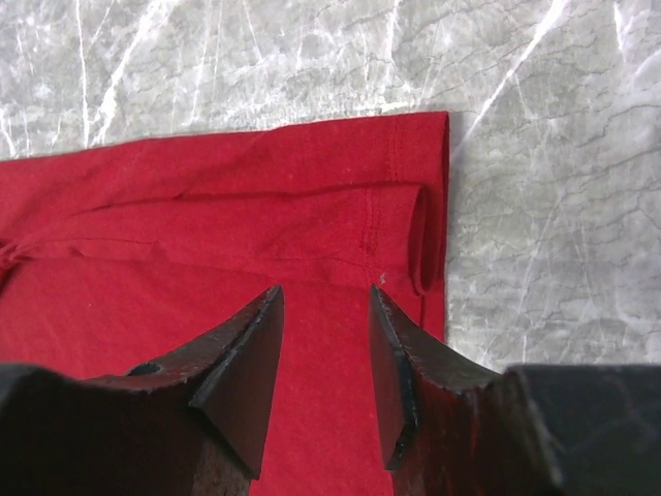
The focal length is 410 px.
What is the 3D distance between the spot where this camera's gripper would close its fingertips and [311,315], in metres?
0.088

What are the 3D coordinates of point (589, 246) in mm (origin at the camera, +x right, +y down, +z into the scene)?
(103, 0, 165)

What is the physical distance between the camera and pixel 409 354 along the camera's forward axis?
0.084 meters

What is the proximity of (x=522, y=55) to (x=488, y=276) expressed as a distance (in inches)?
3.69

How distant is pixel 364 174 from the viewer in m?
0.190

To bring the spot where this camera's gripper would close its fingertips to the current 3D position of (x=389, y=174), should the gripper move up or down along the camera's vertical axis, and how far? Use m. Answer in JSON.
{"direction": "up", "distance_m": 0.051}

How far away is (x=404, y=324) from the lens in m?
0.105

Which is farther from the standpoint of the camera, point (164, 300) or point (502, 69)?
point (164, 300)

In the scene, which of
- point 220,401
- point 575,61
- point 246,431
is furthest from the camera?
point 575,61

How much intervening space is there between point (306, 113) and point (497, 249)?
0.116m

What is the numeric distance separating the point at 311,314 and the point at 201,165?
4.18 inches

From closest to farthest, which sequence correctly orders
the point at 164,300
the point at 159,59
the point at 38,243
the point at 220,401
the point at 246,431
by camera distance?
the point at 220,401
the point at 246,431
the point at 159,59
the point at 164,300
the point at 38,243

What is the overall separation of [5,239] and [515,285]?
41.7cm

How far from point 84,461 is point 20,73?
385mm

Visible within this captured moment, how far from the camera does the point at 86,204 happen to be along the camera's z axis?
0.960 ft

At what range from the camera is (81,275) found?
1.072 feet

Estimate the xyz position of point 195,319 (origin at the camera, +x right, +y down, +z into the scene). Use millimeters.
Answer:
(-97, 50, 276)

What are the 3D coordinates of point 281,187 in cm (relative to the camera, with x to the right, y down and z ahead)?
(-3.1, -3.1, 21.9)

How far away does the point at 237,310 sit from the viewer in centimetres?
25.8

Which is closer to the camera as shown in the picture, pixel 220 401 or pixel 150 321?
pixel 220 401

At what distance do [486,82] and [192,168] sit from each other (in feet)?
0.537

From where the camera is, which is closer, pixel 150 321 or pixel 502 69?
pixel 502 69

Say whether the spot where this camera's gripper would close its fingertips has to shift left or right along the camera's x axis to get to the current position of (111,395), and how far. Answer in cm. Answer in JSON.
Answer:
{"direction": "left", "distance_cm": 1.9}

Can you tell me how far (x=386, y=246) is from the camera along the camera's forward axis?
0.180m

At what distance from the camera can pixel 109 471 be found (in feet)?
0.149

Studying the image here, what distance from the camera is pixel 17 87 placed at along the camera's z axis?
0.319 m

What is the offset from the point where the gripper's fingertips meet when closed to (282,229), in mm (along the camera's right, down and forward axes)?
(-23, -27, 59)
